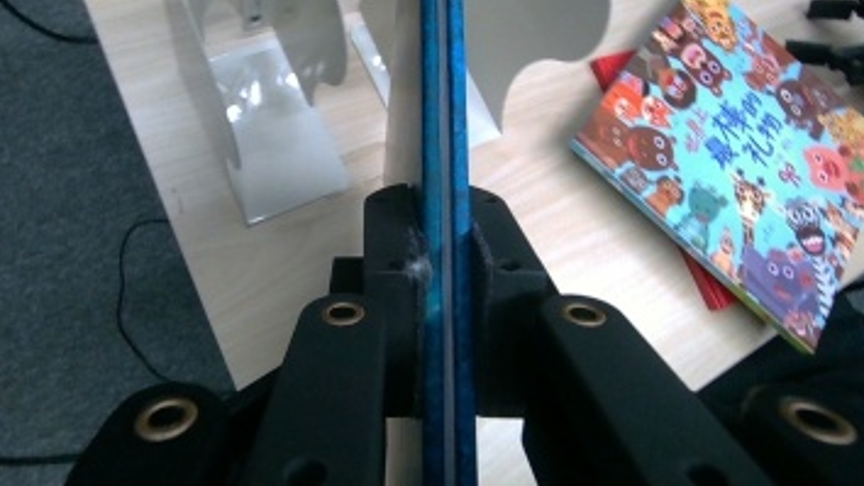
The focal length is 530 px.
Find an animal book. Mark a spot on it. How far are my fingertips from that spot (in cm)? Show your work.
Where the fingertips would meet: pixel (431, 223), depth ≈ 11.2 cm
Animal book: pixel (726, 140), depth ≈ 46.9 cm
Forward = object depth − fingertip depth = 46.9 − 11.2 = 35.7 cm
Right of the fingertips ≈ 29.8 cm
Down from the fingertips ≈ -5.3 cm
Straight-line distance = √(forward² + right² + down²) = √(35.7² + 29.8² + (-5.3)²) = 46.8 cm
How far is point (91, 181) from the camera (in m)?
0.96
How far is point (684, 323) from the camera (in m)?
0.44
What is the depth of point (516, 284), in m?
0.08
